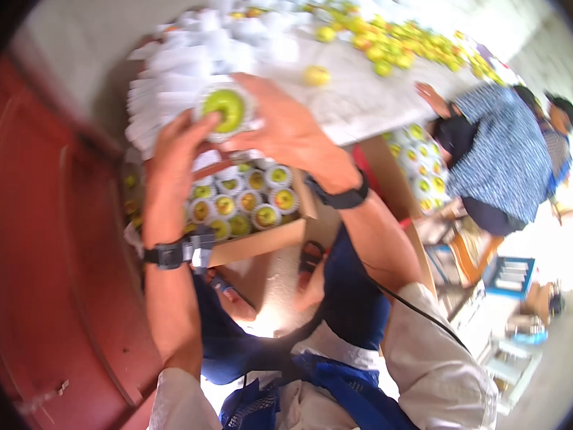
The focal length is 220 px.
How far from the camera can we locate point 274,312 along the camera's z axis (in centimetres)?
77.4

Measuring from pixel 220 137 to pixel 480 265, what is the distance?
97.6 centimetres

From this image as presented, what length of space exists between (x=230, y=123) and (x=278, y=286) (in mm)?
661

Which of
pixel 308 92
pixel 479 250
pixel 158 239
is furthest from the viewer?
pixel 479 250

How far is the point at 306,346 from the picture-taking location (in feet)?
1.42

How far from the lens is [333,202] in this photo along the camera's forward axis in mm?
278

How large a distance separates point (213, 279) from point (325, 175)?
0.66 meters

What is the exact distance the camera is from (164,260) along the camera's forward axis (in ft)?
0.81

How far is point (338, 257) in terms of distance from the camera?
0.46 metres

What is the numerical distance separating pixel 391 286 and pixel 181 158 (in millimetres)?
362

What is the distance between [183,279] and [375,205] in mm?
275

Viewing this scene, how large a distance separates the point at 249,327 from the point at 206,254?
0.60 m

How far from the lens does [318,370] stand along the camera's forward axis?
31.9 cm

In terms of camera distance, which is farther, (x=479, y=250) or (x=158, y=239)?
(x=479, y=250)

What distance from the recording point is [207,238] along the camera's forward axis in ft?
0.92

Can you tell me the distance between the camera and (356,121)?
501 millimetres

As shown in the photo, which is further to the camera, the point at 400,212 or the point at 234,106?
the point at 400,212

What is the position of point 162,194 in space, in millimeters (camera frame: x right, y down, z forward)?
(-146, -25, 229)

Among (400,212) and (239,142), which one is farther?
(400,212)

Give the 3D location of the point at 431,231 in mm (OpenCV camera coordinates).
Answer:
(722, 79, 923)

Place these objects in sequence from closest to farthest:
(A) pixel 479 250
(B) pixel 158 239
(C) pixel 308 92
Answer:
(B) pixel 158 239
(C) pixel 308 92
(A) pixel 479 250

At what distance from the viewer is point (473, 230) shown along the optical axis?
649 mm

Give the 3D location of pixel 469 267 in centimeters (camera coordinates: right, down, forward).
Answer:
(69.5, 19.7, 60.3)
